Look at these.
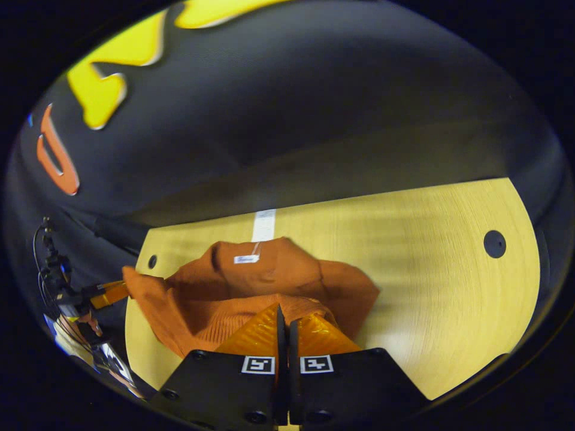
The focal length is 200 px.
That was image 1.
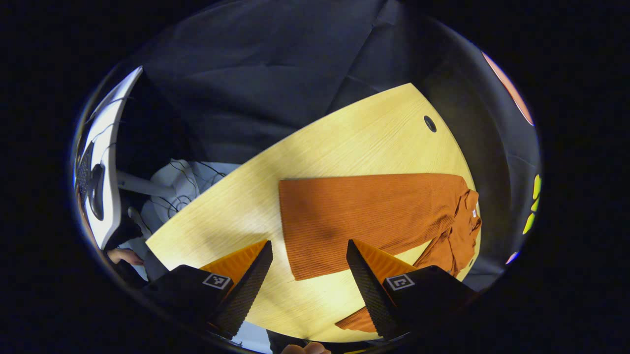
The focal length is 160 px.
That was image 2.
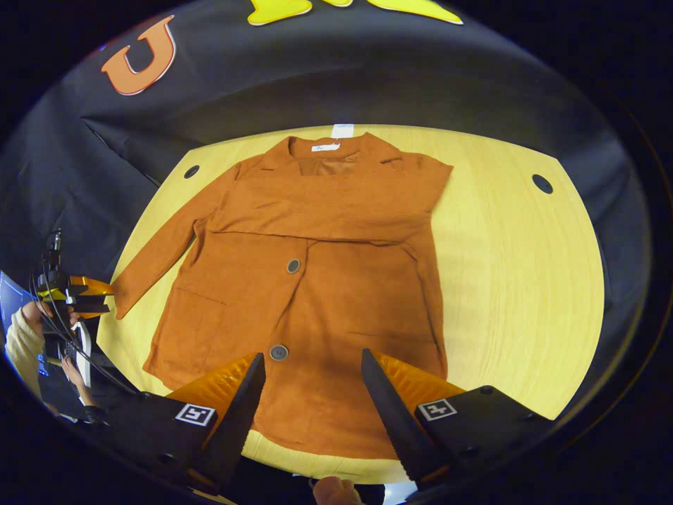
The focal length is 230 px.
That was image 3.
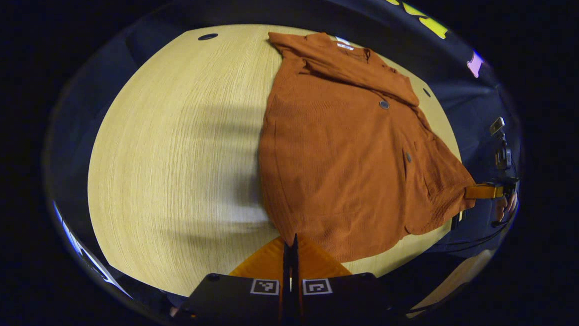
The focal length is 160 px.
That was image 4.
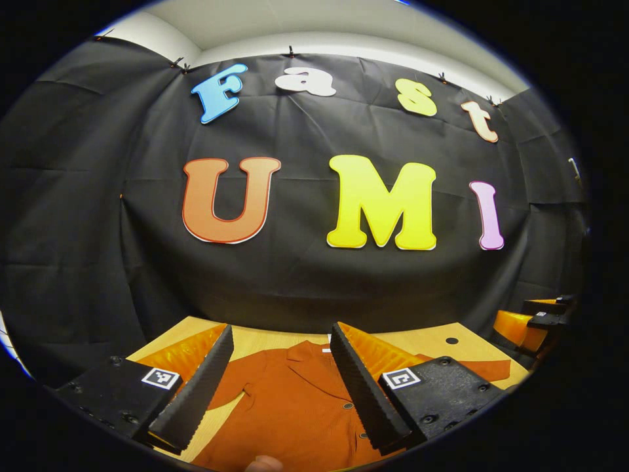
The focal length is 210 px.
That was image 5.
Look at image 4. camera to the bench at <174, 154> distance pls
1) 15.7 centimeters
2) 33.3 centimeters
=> 1
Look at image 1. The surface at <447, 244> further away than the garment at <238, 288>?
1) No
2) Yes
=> 1
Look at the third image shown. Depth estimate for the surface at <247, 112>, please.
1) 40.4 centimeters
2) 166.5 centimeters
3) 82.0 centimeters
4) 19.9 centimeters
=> 1
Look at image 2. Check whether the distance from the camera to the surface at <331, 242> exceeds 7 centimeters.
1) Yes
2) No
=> 1
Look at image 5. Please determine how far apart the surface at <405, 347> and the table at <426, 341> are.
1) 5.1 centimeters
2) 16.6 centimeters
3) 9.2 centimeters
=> 3
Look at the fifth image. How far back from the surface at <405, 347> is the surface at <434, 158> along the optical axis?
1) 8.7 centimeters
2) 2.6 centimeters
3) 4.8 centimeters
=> 1
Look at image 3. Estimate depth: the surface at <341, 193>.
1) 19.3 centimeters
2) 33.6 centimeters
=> 2
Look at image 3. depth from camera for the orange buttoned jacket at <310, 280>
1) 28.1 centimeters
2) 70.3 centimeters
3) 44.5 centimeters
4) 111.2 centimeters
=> 1
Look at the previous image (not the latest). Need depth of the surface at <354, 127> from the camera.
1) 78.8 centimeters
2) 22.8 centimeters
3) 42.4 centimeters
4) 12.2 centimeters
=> 2
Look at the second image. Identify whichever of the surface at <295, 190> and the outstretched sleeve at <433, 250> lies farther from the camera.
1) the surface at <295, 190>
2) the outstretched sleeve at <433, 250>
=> 2
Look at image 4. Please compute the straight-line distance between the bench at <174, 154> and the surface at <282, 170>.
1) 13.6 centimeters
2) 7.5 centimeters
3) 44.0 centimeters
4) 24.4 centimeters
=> 1
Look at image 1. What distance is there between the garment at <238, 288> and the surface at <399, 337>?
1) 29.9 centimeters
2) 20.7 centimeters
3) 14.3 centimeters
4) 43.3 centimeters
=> 1
